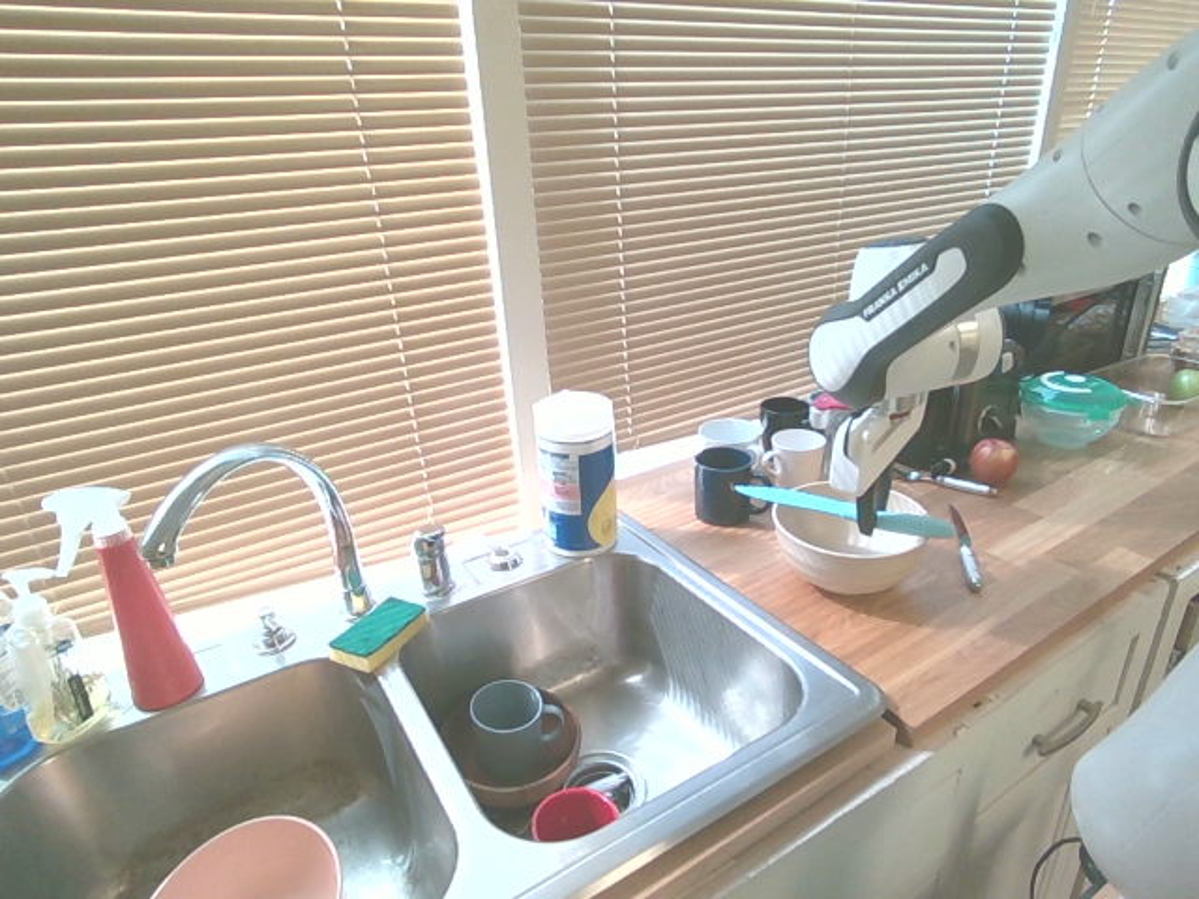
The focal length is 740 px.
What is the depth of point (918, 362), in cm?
66.2
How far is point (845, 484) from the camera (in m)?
0.79
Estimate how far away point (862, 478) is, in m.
0.79
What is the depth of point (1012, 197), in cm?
50.6
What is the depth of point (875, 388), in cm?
66.4
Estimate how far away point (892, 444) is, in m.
0.84
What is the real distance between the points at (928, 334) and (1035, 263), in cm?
9.9
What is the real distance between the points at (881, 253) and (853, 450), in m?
0.20
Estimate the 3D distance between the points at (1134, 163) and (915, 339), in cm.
19.1
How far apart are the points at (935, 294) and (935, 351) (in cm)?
12.0
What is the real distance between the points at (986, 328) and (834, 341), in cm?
13.7
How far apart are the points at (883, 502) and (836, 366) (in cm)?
30.5
